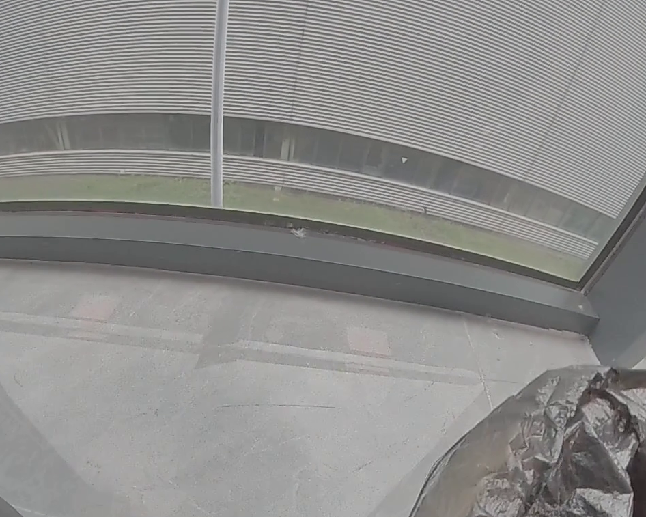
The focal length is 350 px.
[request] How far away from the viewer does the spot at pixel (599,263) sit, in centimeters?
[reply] Its depth is about 53.9 cm.
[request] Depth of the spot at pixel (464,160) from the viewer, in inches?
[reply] Roughly 18.9 in.
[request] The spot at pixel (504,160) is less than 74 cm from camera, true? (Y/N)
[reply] Y
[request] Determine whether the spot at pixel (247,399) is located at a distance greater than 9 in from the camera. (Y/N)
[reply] Y
